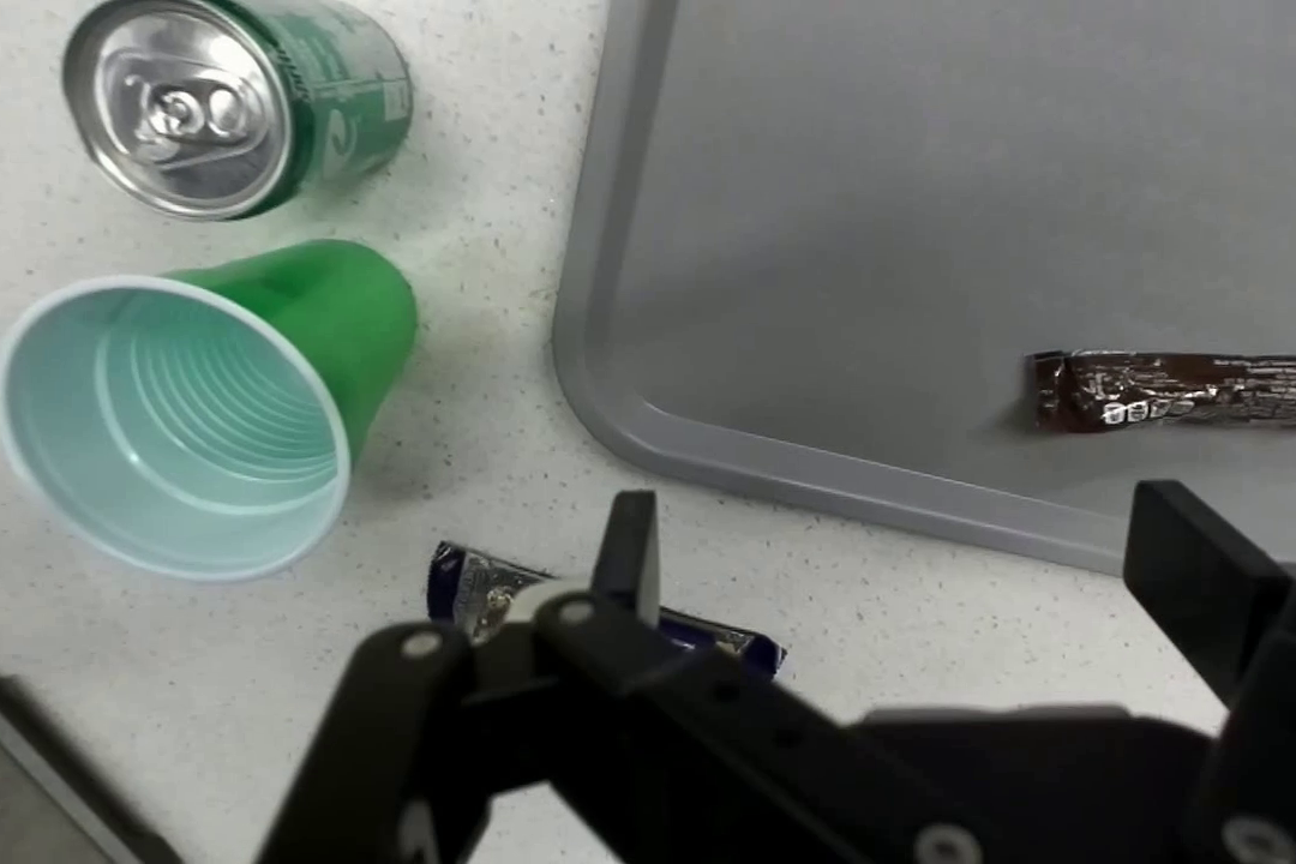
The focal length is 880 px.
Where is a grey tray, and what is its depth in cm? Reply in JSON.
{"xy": [915, 215], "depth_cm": 32.9}
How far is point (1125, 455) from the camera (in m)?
0.373
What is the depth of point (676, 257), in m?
0.336
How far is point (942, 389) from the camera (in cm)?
35.9
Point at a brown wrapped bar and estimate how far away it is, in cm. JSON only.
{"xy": [1218, 393], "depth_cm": 33.5}
